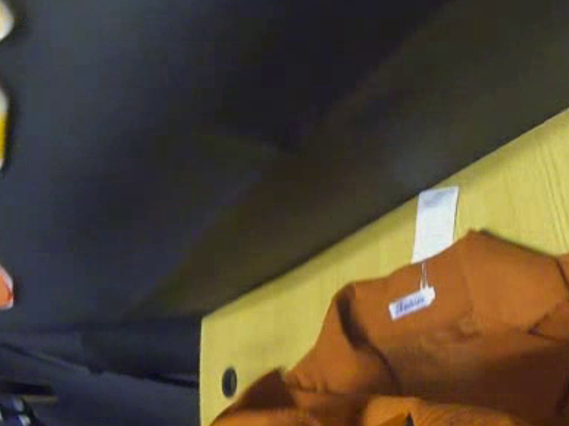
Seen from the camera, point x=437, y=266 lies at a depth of 37.7 centimetres.
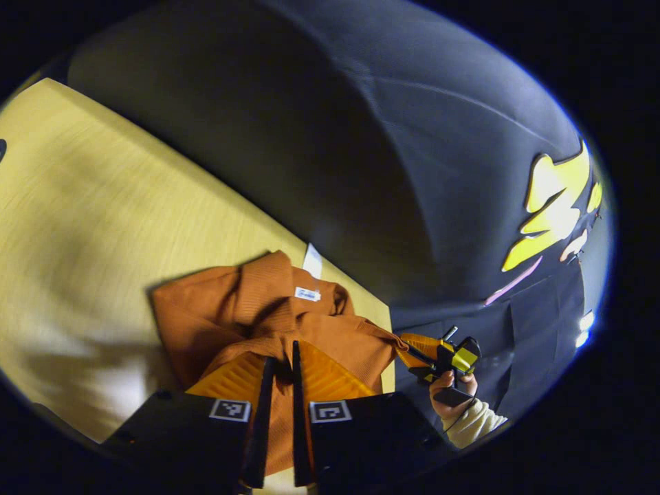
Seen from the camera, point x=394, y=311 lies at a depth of 65.0 centimetres.
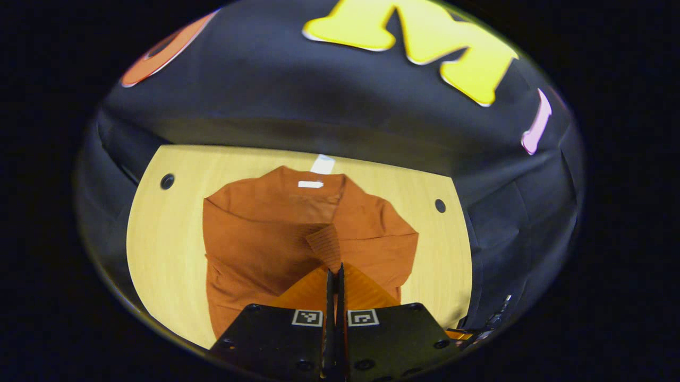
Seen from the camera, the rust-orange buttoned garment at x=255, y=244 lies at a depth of 29.8 centimetres.
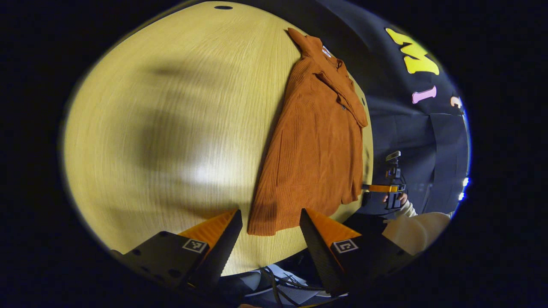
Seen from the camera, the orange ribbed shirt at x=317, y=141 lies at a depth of 21.0 centimetres.
